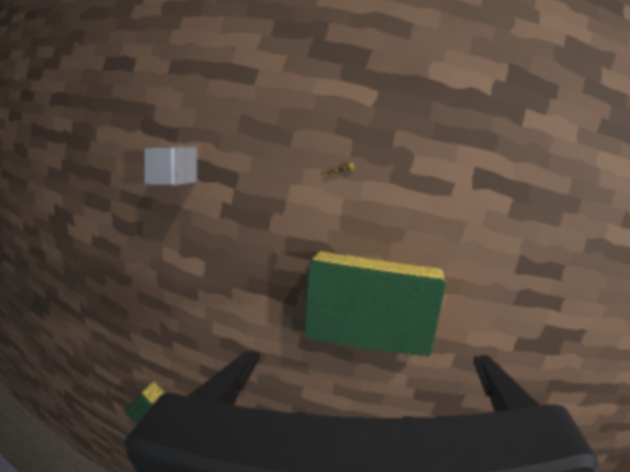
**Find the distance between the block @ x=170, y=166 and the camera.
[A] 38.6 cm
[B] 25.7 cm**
B

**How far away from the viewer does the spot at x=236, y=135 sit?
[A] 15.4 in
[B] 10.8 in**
B

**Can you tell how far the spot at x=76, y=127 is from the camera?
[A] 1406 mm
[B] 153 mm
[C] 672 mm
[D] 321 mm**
D

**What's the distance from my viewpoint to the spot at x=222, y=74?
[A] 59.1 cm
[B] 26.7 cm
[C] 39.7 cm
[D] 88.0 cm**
B

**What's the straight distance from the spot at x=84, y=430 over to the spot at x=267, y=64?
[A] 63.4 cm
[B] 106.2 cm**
A

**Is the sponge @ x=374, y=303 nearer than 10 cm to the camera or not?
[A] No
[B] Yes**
A

